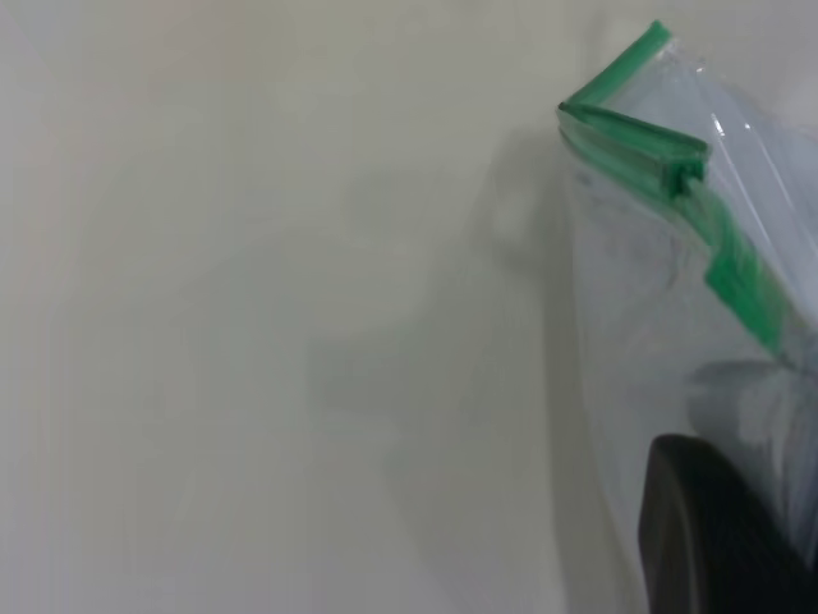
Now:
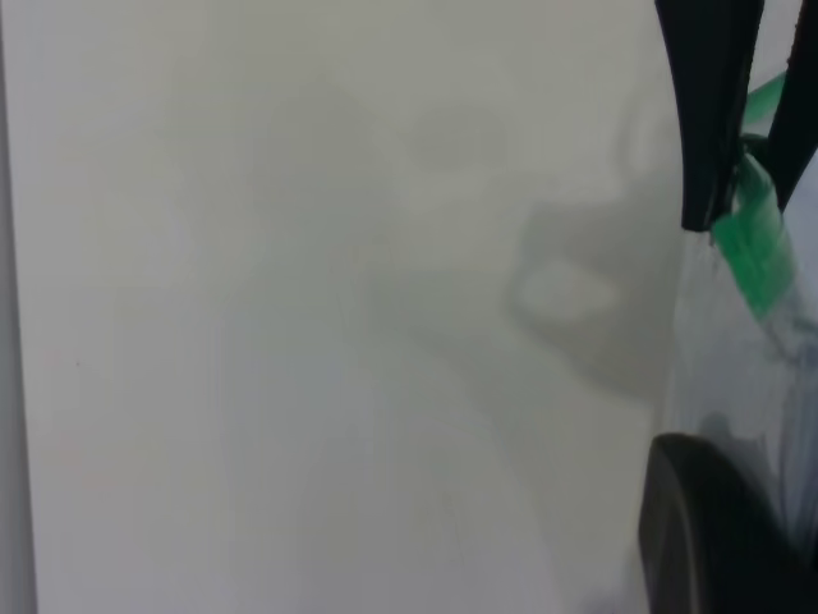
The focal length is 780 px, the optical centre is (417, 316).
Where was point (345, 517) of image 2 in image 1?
[218, 467]
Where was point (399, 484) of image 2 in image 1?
[280, 436]
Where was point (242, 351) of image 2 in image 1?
[126, 290]
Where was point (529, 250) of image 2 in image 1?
[439, 215]
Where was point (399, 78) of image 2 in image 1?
[325, 39]
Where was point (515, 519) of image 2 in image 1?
[398, 478]
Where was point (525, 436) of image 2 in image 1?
[417, 396]
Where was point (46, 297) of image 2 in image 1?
out of view
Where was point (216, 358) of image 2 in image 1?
[96, 296]
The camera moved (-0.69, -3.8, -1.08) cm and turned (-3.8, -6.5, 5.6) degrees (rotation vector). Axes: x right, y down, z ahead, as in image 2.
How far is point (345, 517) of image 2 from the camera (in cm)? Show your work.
Same point in image 1: (218, 467)
Lens distortion: small
With the camera's turn undone = (218, 467) rotated by (3.8, 6.5, -5.6) degrees = (324, 425)
Parallax in y = 425 − 517 = -92 px
Pixels from centre = 425 − 316 = 109 px
Depth = (focal length × move down − pixels from centre × move ahead) ÷ parallax = (780 × (-3.8) − 109 × (-1.08)) ÷ (-92) = (-2964 − (-117.72)) ÷ (-92) = -2846.28 ÷ (-92) = 30.9 cm
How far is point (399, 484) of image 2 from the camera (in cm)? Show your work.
Same point in image 1: (280, 436)
Lens distortion: small
With the camera's turn undone = (280, 436) rotated by (3.8, 6.5, -5.6) degrees = (380, 391)
Parallax in y = 391 − 484 = -93 px
Pixels from centre = 391 − 316 = 75 px
Depth = (focal length × move down − pixels from centre × move ahead) ÷ parallax = (780 × (-3.8) − 75 × (-1.08)) ÷ (-93) = (-2964 − (-81)) ÷ (-93) = -2883 ÷ (-93) = 31.0 cm
